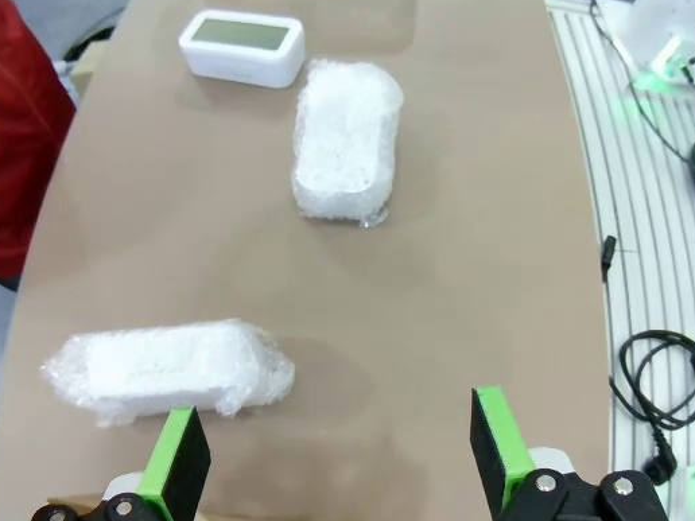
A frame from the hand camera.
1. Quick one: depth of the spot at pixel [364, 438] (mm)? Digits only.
389
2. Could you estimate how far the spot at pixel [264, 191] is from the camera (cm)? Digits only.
47.6
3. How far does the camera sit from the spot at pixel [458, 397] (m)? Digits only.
0.399
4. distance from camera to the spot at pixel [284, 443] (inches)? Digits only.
15.3
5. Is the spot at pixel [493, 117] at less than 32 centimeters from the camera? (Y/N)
N
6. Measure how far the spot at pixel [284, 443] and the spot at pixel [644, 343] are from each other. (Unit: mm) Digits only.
459
